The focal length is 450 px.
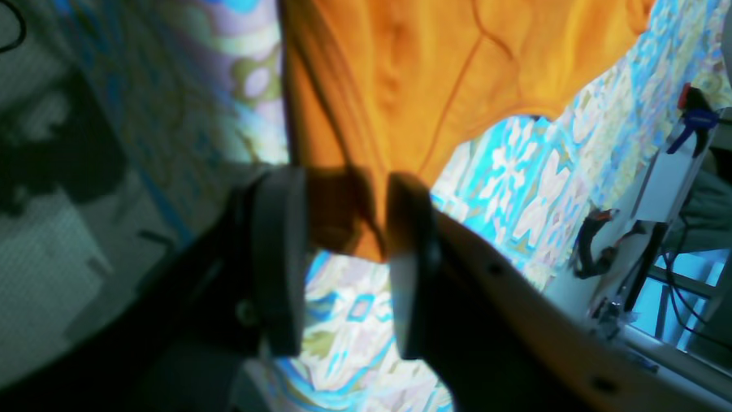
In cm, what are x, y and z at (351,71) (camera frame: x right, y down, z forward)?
(-0.4, -3.4, 11.4)

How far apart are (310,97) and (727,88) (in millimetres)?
773

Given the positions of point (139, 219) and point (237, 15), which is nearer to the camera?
point (237, 15)

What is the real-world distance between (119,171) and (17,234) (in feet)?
0.676

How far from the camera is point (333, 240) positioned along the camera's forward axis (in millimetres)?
142

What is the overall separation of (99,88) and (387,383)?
0.637 feet

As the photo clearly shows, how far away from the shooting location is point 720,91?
67.0 centimetres

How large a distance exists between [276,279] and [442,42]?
0.098m

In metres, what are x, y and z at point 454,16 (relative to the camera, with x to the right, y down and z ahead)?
(0.027, -0.059, 0.145)

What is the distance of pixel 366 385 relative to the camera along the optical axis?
0.703 ft

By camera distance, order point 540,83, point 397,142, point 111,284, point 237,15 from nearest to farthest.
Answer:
point 237,15 < point 397,142 < point 540,83 < point 111,284

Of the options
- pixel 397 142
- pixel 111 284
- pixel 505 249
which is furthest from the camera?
pixel 111 284

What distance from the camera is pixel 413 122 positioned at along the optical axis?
0.142m

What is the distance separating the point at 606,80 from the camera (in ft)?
1.151

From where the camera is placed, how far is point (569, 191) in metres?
0.389

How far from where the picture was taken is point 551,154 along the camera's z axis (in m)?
0.310

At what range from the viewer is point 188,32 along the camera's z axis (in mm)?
101

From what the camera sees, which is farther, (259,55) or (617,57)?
(617,57)

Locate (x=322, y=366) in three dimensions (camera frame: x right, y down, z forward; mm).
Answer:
(-18, 66, 178)

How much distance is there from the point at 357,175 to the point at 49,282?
36.40 inches

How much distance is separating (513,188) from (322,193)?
0.182 m

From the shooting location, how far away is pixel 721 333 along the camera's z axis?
41.36 inches

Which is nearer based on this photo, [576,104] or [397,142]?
[397,142]
